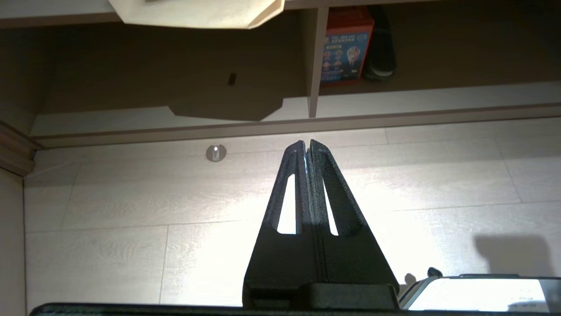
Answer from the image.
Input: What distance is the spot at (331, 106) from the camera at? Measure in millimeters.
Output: 792 millimeters or so.
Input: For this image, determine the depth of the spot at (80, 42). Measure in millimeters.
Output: That's 927 millimeters.
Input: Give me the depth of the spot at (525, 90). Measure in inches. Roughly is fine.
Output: It's roughly 31 inches from the lens.
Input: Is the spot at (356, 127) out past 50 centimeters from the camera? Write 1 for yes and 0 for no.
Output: 1
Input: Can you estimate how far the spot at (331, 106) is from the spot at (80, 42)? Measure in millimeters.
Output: I'd say 835 millimeters.
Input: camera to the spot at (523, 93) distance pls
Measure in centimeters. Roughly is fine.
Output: Around 78 centimeters.
